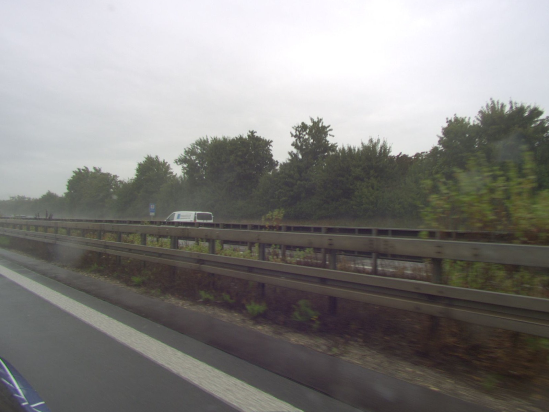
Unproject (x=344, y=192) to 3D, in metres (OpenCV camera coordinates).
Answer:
(6.75, -1.26, 32.94)

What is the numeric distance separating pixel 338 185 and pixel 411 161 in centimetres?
784

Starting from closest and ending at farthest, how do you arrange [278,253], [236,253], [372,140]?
[278,253], [236,253], [372,140]

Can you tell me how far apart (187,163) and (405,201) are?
1309 inches

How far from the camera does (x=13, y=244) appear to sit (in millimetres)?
15003

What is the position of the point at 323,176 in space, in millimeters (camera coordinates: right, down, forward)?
(4913, -2861, 33921)

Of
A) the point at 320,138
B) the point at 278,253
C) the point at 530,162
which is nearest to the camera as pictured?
the point at 278,253

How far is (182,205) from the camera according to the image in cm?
5203

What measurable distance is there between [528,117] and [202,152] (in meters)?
37.8

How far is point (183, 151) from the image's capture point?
5069 cm

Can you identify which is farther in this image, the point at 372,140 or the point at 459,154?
the point at 372,140

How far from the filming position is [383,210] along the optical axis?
29553 mm

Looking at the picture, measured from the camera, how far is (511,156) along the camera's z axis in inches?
959

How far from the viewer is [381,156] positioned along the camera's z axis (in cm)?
3298

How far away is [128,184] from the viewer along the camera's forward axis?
238ft

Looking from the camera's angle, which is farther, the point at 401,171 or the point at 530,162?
the point at 401,171

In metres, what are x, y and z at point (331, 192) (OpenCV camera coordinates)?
(5.60, -1.25, 33.31)

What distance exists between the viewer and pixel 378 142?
34502mm

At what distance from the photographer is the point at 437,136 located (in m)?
29.6

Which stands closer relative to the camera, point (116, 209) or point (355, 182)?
point (355, 182)

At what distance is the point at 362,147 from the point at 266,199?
12259 millimetres

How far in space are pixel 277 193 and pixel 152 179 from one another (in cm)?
2954

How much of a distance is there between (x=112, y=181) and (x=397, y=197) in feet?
210
